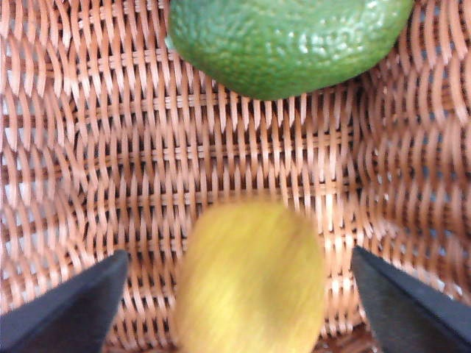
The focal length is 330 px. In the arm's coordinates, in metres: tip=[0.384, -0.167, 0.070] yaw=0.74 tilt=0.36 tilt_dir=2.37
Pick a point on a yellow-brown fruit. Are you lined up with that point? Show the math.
Yellow-brown fruit: at (250, 282)
Where the gripper would land: (243, 257)
Offset right in the picture: about 0.002 m
Offset up in the picture: about -0.006 m
Picture right, in the arm's axes = (cos(yaw), sin(yaw)) = (cos(0.74), sin(0.74)) = (0.738, 0.674)
Picture up, in the arm's axes = (-sin(yaw), cos(yaw)) = (-0.674, 0.738)
Move = offset right * picture right + offset up * picture up = 0.002 * (0.738, 0.674) + (-0.006) * (-0.674, 0.738) = (0.006, -0.003) m
New position = tip + move = (0.384, -0.167) + (0.006, -0.003) = (0.390, -0.170) m
Distance to move = sqrt(0.006^2 + (-0.003)^2) = 0.007 m
Lined up (within 0.02 m)? 0.007 < 0.02, so yes
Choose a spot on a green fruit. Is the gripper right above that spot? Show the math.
Green fruit: at (287, 44)
Where the gripper would land: (243, 257)
Offset right in the picture: about 0.015 m
Offset up in the picture: about 0.073 m
Picture right, in the arm's axes = (cos(yaw), sin(yaw)) = (cos(0.74), sin(0.74)) = (0.738, 0.674)
Picture up, in the arm's axes = (-sin(yaw), cos(yaw)) = (-0.674, 0.738)
Move = offset right * picture right + offset up * picture up = 0.015 * (0.738, 0.674) + 0.073 * (-0.674, 0.738) = (-0.038, 0.064) m
New position = tip + move = (0.384, -0.167) + (-0.038, 0.064) = (0.346, -0.103) m
Distance to move = sqrt((-0.038)^2 + 0.064^2) = 0.074 m
Lined up (within 0.02 m)? 0.074 >= 0.02, so no
